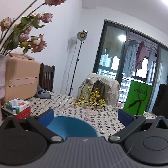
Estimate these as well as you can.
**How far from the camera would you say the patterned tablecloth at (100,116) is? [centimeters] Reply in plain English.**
The distance between the lens and the patterned tablecloth at (100,116) is 62 centimeters.

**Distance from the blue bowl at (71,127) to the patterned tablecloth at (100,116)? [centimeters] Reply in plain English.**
The vector from the patterned tablecloth at (100,116) to the blue bowl at (71,127) has a length of 36 centimeters.

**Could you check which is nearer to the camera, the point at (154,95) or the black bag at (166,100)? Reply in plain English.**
In the comparison between the point at (154,95) and the black bag at (166,100), the closer to the camera is the black bag at (166,100).

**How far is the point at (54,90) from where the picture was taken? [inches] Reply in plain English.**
The distance between the lens and the point at (54,90) is 70 inches.

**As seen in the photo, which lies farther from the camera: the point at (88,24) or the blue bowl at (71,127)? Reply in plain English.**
Comparing the blue bowl at (71,127) and the point at (88,24), the more distant object is the point at (88,24).

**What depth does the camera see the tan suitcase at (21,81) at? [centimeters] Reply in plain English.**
From the viewpoint of this photo, the tan suitcase at (21,81) is 46 centimeters away.

